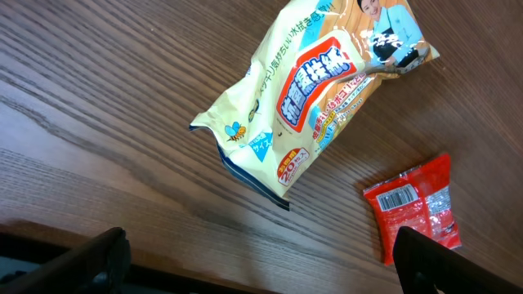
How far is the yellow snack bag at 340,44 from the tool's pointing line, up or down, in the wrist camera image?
5.4 cm up.
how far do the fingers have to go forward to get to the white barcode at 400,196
Around 19.2 cm.
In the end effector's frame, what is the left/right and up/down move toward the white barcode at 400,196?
16.9 cm to the right, 12.2 cm down.
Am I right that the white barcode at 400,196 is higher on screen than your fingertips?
Yes.
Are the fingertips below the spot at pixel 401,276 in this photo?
No.
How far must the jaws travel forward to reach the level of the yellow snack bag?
Around 15.1 cm.
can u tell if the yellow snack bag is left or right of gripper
Right.
